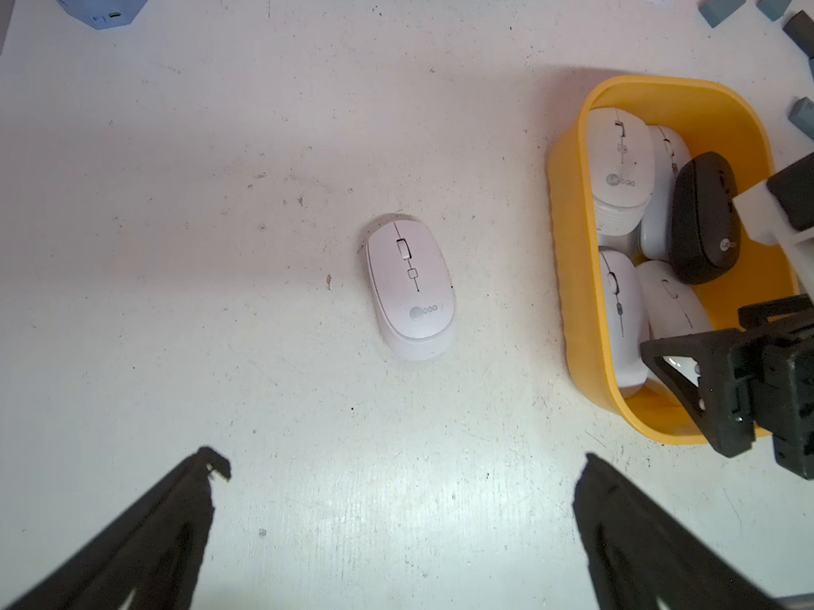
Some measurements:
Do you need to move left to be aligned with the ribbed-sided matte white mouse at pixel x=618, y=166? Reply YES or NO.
NO
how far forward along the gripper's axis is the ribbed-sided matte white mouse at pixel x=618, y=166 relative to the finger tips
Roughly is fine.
22 cm
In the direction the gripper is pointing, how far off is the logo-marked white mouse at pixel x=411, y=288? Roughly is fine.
17 cm
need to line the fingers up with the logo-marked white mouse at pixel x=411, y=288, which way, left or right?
right
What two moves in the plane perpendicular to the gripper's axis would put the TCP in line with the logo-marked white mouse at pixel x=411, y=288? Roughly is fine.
1 cm right, 5 cm down
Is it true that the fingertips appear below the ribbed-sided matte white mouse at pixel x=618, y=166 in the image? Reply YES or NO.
YES
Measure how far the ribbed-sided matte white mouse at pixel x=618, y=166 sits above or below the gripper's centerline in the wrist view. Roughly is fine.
2 cm up
